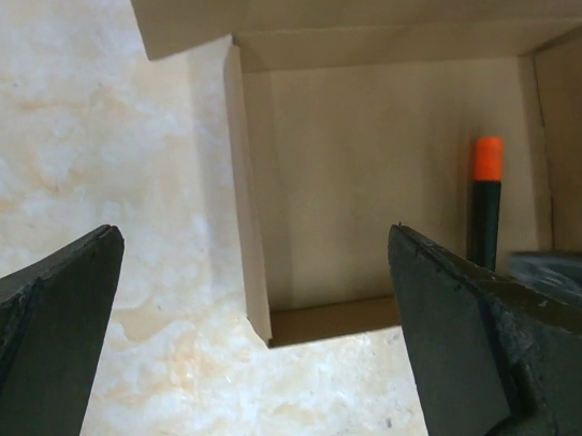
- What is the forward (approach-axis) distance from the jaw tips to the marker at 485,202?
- 12.8 cm
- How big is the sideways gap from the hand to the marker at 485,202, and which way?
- 17.3 cm to the right
